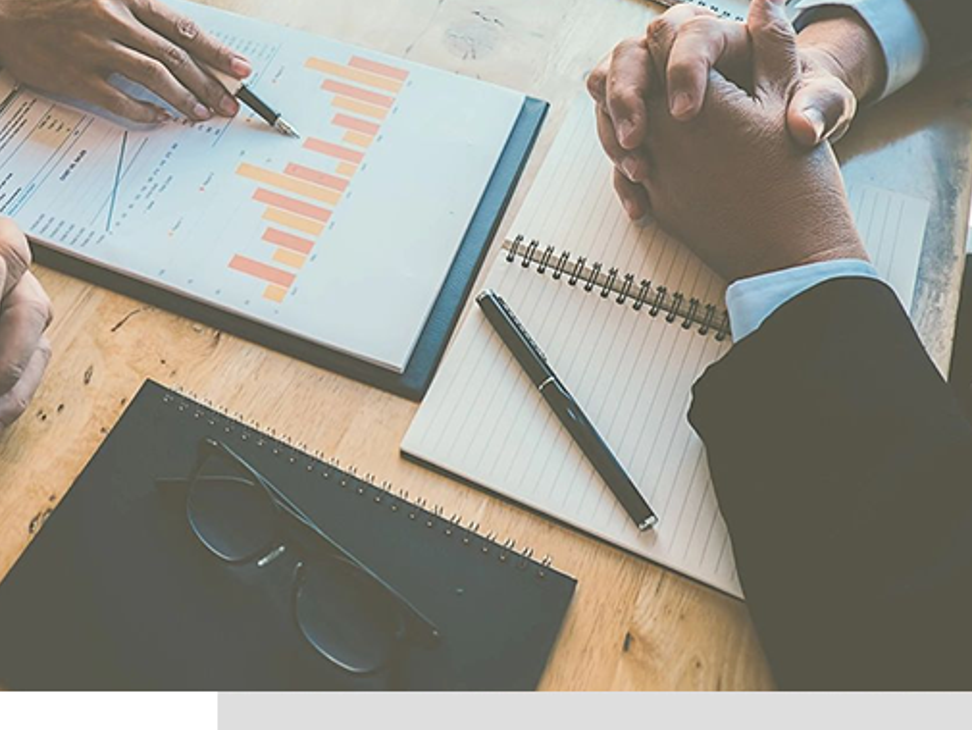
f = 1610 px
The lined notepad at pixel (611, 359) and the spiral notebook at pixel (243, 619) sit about nine inches from each other.
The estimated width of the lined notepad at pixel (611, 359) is eight inches.
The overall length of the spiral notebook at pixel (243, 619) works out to nine inches.
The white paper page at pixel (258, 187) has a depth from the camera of thirty-three inches.
